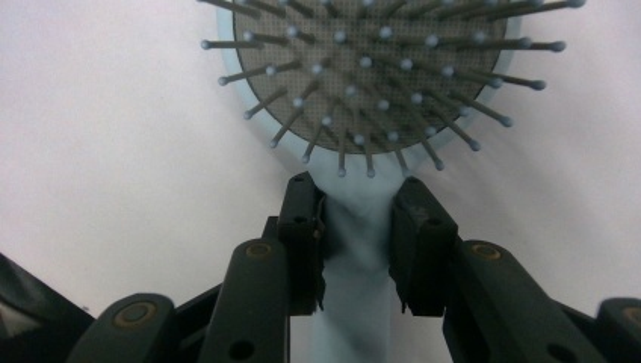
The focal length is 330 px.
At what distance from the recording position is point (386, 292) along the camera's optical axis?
0.306ft

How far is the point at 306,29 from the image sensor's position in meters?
0.065

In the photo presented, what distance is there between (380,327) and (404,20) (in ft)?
0.260

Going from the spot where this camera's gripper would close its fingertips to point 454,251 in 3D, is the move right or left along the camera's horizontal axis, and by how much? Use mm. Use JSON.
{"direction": "right", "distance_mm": 20}

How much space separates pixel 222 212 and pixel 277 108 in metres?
0.049

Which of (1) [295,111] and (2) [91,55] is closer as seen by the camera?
(1) [295,111]

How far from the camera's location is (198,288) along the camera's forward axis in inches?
4.59

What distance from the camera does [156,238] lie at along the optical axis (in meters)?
0.110

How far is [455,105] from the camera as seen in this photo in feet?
0.221

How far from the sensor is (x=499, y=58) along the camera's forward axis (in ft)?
0.212

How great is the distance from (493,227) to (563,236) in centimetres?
2.7

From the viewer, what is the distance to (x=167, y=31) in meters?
0.090

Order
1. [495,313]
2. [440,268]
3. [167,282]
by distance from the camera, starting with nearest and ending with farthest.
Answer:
[495,313], [440,268], [167,282]

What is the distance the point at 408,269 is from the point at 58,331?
130mm

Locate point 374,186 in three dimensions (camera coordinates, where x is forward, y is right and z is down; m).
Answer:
(0.081, 0.013, 0.001)

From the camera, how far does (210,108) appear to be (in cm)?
9.7

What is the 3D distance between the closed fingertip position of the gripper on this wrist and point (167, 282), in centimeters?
6.9

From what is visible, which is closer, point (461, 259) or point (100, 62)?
point (461, 259)

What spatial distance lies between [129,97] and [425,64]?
0.270 ft

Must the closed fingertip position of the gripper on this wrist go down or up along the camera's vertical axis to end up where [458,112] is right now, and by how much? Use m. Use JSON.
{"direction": "up", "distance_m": 0.021}

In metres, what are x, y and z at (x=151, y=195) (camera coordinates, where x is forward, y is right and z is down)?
(0.105, -0.054, 0.005)

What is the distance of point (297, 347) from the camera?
0.364ft

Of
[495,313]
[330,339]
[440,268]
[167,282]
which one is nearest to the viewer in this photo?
[495,313]

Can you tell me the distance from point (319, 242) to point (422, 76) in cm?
4.3

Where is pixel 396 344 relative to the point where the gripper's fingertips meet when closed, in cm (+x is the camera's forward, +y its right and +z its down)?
(1.7, 2.2, 5.8)

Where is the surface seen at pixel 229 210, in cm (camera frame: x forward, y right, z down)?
(10.8, -3.0, 1.0)

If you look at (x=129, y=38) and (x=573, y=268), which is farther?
(x=573, y=268)
